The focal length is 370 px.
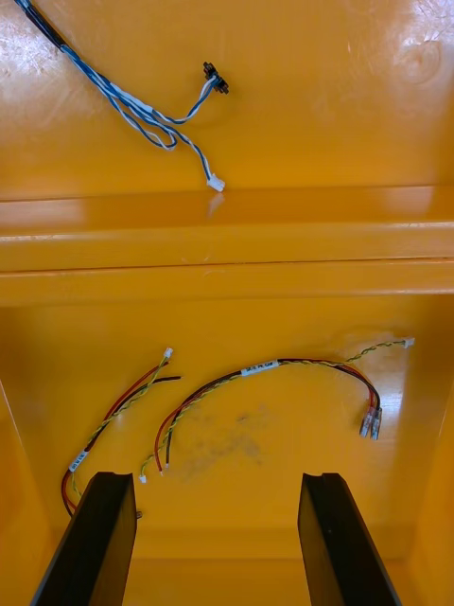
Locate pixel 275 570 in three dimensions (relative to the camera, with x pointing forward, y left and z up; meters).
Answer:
(0.307, -0.047, -0.223)

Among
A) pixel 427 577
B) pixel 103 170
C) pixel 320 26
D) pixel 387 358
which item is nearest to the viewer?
pixel 320 26

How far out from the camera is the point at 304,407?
0.248 meters

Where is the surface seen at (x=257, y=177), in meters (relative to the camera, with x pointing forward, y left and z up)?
(0.191, -0.020, 0.064)

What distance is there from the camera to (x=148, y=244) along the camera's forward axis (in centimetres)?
14.2

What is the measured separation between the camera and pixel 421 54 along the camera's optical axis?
0.551 ft

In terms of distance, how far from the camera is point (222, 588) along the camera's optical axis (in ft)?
0.979

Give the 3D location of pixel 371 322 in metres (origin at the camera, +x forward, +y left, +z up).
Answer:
(0.221, -0.090, -0.012)

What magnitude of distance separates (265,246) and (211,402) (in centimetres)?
14.0

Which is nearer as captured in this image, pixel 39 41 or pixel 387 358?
pixel 39 41

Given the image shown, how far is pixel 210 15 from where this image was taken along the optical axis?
0.533 ft

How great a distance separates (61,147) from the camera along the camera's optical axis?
0.610ft

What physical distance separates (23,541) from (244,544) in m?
0.171

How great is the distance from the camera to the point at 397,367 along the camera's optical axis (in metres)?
0.234

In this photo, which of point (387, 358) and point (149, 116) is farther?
point (387, 358)

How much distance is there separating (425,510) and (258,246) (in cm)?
27.0

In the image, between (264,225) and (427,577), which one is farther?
(427,577)

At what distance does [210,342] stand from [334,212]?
0.111m

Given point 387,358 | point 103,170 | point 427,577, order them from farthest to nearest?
point 427,577 → point 387,358 → point 103,170

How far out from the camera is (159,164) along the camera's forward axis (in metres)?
0.189

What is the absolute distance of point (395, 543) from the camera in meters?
0.303

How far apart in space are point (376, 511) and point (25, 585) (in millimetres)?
272

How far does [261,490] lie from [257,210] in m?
0.219
